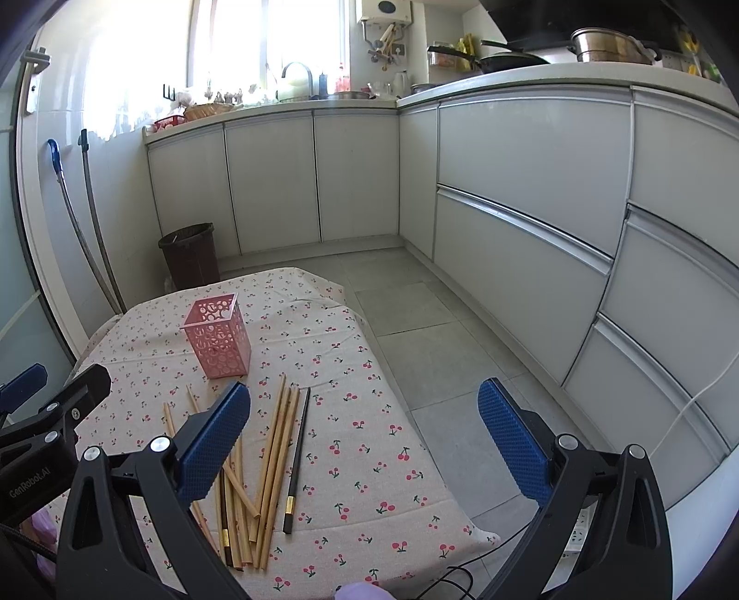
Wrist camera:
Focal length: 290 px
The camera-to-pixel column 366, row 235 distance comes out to 143.5 centimeters.
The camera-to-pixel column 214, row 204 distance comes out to 113.9 centimeters.
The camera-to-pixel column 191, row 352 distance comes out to 43.2 centimeters.
